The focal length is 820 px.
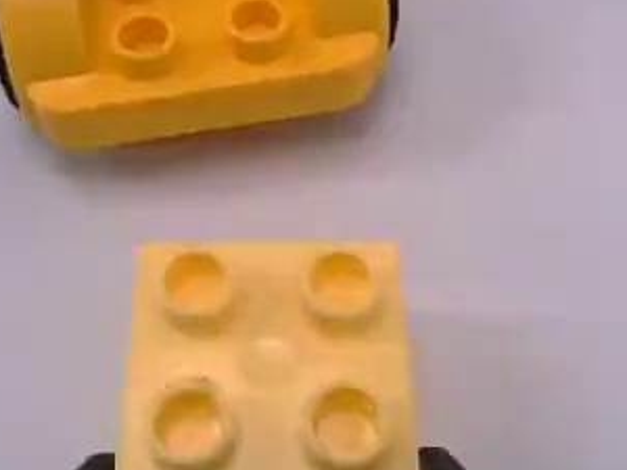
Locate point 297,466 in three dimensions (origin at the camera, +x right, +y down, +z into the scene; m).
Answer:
(-0.002, 0.024, 0.086)

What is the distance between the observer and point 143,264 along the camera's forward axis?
0.10 meters

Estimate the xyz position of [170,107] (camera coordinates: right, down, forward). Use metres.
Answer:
(-0.020, -0.018, 0.116)

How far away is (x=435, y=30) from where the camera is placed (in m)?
0.15

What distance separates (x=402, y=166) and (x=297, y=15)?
2.9cm

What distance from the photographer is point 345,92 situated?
0.12m

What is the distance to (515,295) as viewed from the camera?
0.12 meters

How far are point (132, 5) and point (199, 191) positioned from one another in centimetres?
3.0

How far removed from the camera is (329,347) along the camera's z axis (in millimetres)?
93

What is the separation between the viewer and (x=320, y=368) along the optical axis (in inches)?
3.62

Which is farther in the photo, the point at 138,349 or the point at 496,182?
the point at 496,182

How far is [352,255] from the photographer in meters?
0.10

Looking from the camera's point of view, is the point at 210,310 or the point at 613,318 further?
the point at 613,318

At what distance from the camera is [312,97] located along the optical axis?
0.396 ft

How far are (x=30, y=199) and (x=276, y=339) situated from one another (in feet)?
0.18

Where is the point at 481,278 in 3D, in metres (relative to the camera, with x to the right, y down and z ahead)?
(0.024, 0.006, 0.121)

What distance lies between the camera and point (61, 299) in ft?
0.39

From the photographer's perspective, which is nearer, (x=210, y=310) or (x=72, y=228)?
(x=210, y=310)

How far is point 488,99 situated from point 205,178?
49mm

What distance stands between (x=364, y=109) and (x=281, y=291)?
5.1 centimetres

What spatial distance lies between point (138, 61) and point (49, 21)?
0.01m
